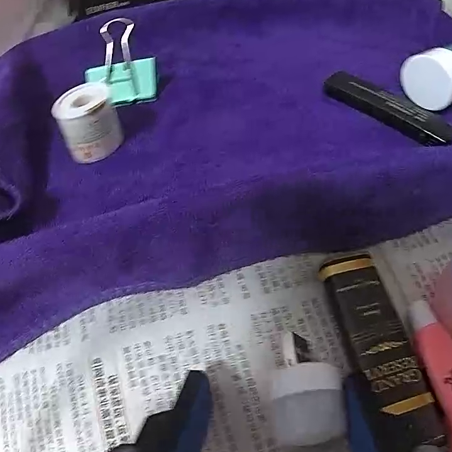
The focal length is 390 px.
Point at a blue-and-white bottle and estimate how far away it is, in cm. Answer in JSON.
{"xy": [445, 70], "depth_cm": 18.0}
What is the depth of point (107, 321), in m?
0.14
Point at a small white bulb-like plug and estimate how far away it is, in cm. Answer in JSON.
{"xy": [307, 407], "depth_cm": 10.7}
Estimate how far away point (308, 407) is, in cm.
10.7
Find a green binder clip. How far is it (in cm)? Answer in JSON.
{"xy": [127, 77], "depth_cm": 18.8}
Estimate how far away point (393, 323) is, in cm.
13.2
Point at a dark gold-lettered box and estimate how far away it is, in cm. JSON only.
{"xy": [379, 344], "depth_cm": 12.7}
